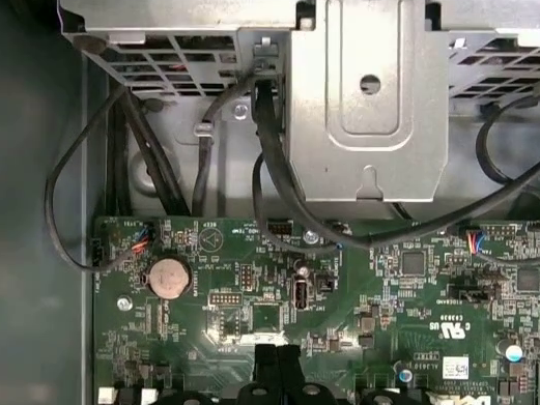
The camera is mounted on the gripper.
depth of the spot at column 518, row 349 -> 20.2 cm.
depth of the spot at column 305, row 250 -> 20.4 cm.
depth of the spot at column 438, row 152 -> 12.7 cm.
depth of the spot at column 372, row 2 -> 12.6 cm.
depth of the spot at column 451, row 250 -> 21.0 cm.
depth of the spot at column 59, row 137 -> 17.5 cm.
